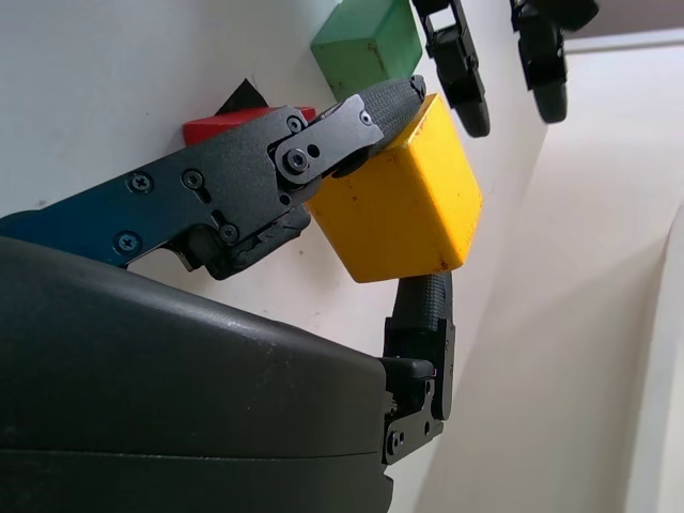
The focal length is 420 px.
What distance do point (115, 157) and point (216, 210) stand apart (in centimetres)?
12.7

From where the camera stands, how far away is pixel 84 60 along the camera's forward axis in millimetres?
161

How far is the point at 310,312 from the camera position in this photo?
12.44 inches

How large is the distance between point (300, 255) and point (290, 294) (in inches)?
1.09

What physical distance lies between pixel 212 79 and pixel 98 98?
58 millimetres

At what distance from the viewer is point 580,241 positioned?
791 mm

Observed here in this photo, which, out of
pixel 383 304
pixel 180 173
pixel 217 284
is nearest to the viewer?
pixel 180 173

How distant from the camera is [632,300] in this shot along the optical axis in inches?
27.75

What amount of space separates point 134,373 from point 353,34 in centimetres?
24.1

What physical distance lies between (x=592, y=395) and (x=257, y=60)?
0.669 metres

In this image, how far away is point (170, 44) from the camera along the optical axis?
18.8cm

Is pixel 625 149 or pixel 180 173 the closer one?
pixel 180 173

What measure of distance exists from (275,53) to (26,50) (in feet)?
0.411

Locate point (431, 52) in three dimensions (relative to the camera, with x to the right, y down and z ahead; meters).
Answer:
(0.054, -0.139, 0.283)

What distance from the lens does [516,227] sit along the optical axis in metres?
0.830

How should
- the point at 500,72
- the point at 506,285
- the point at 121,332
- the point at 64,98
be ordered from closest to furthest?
1. the point at 121,332
2. the point at 64,98
3. the point at 500,72
4. the point at 506,285

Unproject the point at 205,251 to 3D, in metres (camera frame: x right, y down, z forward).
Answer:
(-0.028, -0.001, 0.082)

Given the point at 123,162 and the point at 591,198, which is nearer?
the point at 123,162

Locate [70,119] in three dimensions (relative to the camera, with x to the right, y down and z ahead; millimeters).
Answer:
(-109, -54, 161)

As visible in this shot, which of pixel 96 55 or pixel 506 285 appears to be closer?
pixel 96 55

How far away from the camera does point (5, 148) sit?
14.6cm

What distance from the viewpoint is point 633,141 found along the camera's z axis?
87.8 cm

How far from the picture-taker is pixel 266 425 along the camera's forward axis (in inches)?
2.67
